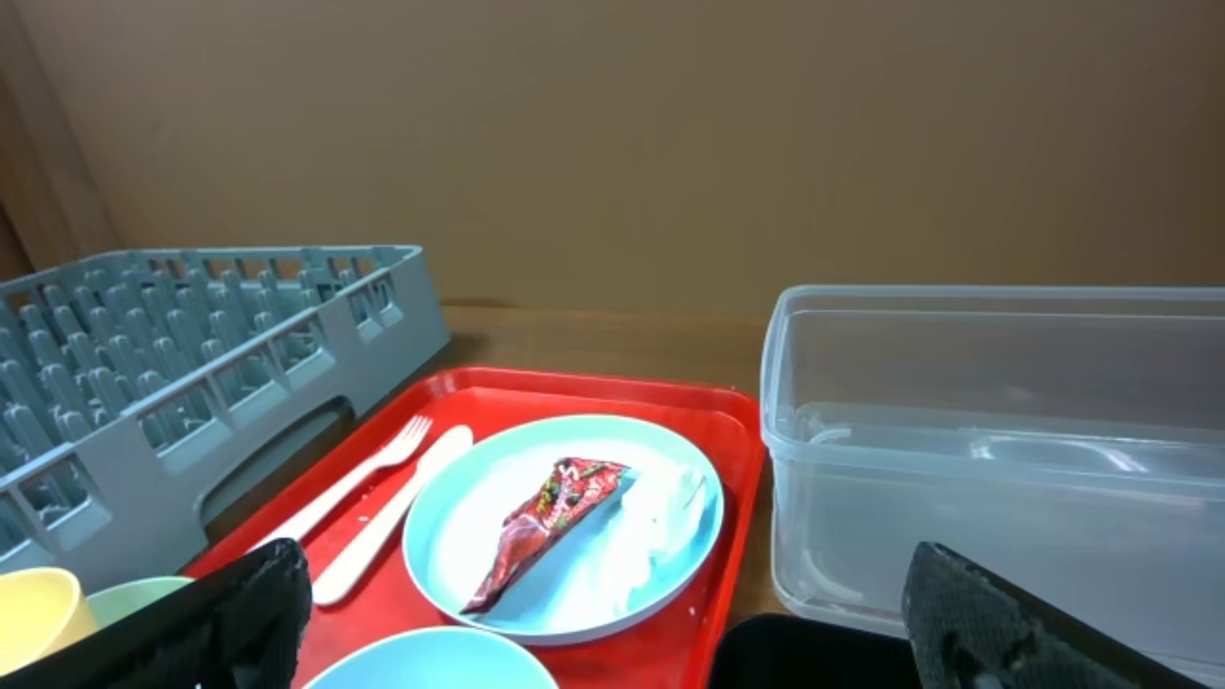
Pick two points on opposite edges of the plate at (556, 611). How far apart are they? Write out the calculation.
Real span: about 17.9 cm
Edge pixels: (409, 569), (721, 491)
Span in the image = sqrt((721 - 409)^2 + (569 - 491)^2) = 322 px
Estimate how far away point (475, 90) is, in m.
0.62
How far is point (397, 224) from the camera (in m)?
0.72
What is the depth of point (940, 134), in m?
0.50
